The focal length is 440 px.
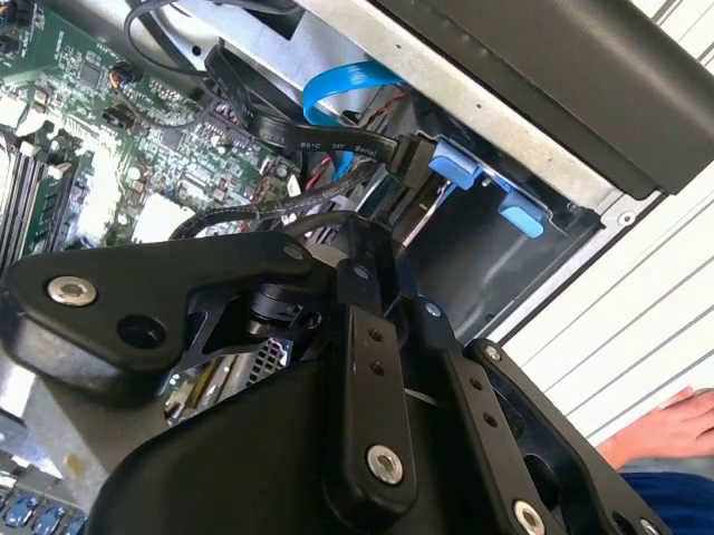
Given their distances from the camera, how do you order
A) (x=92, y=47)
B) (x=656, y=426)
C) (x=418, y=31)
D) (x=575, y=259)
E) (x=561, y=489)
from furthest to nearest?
(x=656, y=426)
(x=92, y=47)
(x=575, y=259)
(x=418, y=31)
(x=561, y=489)

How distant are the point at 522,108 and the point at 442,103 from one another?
0.075 ft

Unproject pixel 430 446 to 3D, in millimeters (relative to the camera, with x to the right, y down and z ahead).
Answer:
(14, 34, 82)

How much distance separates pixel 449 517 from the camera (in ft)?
0.229

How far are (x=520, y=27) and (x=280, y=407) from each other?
111 millimetres

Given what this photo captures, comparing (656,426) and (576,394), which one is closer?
(576,394)

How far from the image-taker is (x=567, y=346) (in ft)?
1.246

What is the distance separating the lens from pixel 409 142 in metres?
0.127

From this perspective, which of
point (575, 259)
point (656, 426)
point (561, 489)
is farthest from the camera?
point (656, 426)

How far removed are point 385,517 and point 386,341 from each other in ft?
0.125

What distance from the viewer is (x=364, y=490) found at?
0.199ft

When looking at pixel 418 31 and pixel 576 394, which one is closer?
pixel 418 31

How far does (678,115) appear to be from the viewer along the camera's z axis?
12.5 cm

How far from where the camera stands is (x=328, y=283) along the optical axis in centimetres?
11.5

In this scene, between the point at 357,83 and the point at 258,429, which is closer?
the point at 258,429

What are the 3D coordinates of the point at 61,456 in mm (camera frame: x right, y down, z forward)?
(-43, 28, 65)

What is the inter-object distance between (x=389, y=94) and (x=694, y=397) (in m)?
0.577

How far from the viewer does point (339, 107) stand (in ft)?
0.599

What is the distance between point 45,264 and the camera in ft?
0.235

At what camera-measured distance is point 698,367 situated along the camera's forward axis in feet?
1.250

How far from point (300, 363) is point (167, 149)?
0.823 feet

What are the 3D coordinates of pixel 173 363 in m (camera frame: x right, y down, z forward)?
(-0.029, 0.015, 0.069)

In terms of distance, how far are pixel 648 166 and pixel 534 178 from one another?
3.3 cm
